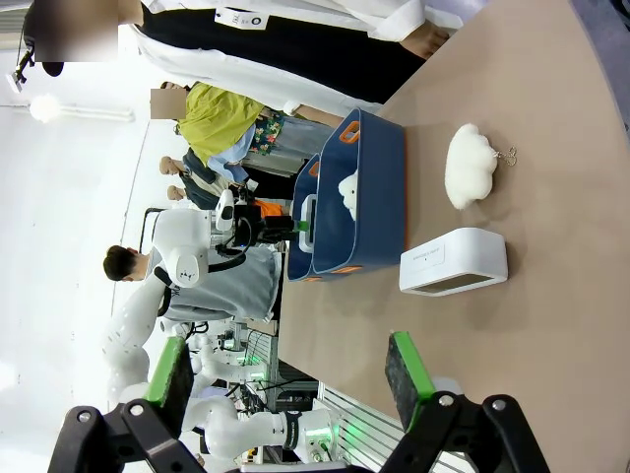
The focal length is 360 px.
How far is the point at column 532, row 390 from the clock at pixel column 453, row 261, in inches? No need to be exact.
6 inches
How far is the point at column 432, row 457 from the point at column 146, row 220, in inches? No need to be exact.
198 inches
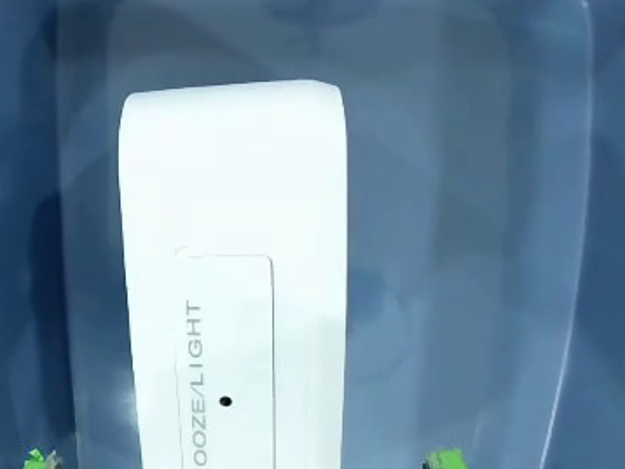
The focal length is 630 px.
How far is the basket floor at pixel column 479, row 215 from the clock at pixel column 229, row 391, in inches? No need to be exact.
4 inches
How far is the point at column 21, row 462 from the point at column 323, row 360, in inches? No need to be exact.
4 inches
